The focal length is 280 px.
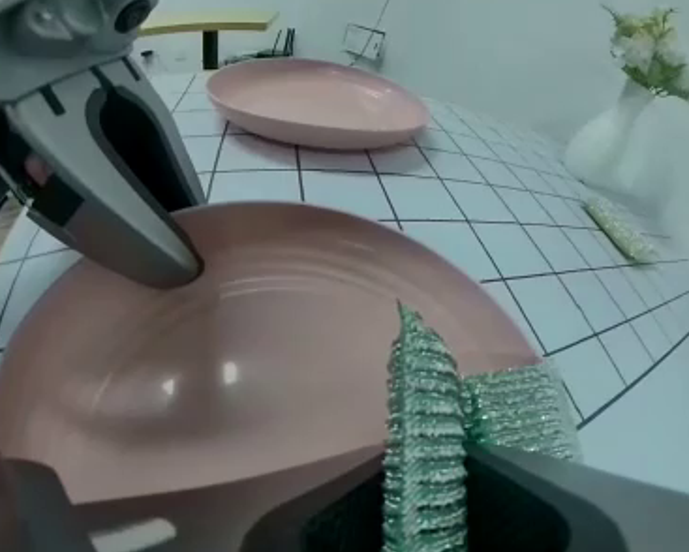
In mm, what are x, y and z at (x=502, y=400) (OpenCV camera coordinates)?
(62, 52, 97)

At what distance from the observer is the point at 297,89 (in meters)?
0.352

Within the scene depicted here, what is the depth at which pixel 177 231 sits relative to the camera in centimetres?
12.6

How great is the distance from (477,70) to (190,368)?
144.9 cm

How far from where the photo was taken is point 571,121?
2.078 ft

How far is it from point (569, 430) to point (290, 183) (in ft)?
0.793

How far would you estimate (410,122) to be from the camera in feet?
0.989

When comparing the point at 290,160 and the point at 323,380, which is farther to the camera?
the point at 290,160

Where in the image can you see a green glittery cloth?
[423,462]

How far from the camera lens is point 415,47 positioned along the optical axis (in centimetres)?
150.9

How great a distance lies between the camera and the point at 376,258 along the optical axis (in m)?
0.150

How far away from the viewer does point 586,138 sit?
350 millimetres

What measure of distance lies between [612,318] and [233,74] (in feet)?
1.567

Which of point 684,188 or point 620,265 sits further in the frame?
point 684,188

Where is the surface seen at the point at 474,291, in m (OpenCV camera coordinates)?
(0.065, 0.007, 0.134)

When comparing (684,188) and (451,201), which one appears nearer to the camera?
(451,201)

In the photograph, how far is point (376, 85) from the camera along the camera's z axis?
14.30 inches

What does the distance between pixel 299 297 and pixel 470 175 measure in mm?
245
